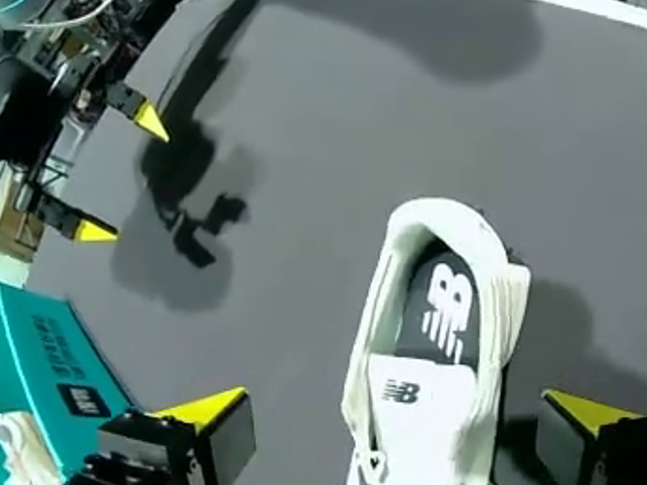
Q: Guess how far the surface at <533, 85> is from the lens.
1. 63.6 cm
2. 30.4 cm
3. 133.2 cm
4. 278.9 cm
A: 2.
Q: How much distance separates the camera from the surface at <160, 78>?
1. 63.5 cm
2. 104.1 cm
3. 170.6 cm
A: 1.
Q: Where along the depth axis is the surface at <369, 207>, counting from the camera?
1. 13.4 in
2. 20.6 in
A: 1.
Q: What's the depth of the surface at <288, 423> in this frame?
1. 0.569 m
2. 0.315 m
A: 2.
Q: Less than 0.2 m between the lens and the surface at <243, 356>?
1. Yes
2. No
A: 2.
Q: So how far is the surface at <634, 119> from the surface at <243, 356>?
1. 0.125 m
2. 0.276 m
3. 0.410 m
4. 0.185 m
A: 3.
